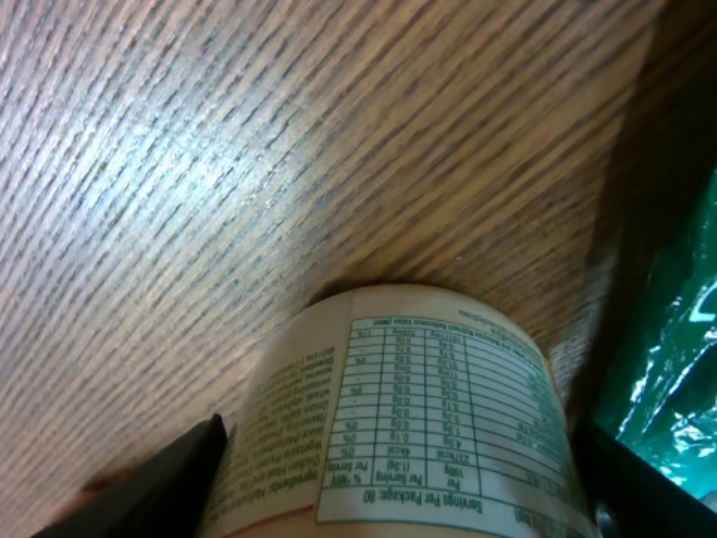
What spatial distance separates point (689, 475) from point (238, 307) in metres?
0.11

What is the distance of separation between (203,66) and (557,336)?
0.09m

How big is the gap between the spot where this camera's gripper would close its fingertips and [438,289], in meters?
0.03

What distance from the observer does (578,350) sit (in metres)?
0.10

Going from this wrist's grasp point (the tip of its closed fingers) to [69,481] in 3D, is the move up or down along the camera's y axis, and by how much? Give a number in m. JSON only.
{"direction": "down", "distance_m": 0.038}

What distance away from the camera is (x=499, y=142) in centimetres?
8.1

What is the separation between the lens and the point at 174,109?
0.289ft

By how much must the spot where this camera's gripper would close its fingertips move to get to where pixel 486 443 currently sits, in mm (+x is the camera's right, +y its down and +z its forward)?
(10, -11, -30)

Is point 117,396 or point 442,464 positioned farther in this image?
point 117,396

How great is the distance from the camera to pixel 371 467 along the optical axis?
0.200ft

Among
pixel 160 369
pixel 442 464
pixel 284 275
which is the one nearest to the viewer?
pixel 442 464

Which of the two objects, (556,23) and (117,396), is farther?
(117,396)

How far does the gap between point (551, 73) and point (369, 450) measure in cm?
6.2

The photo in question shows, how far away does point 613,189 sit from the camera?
0.268 feet

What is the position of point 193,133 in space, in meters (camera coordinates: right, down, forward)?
(-0.030, -0.024, 0.090)

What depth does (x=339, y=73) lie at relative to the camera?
0.08 meters

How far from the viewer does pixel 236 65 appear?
8.2 centimetres

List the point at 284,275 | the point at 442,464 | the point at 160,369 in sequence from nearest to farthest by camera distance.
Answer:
the point at 442,464
the point at 284,275
the point at 160,369

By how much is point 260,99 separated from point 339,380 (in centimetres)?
4.9

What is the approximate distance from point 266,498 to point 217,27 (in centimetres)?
7.1

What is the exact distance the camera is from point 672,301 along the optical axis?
8.0cm

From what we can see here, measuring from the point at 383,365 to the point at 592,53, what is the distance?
0.06 m

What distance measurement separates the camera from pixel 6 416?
0.504ft

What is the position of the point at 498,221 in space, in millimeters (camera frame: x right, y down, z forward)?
(26, -9, 89)

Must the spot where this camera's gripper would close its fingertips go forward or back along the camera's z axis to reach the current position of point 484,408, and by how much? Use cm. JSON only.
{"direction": "back", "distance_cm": 2.5}

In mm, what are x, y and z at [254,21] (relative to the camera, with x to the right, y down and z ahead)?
(-16, -39, 78)

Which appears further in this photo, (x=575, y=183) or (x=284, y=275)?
(x=284, y=275)
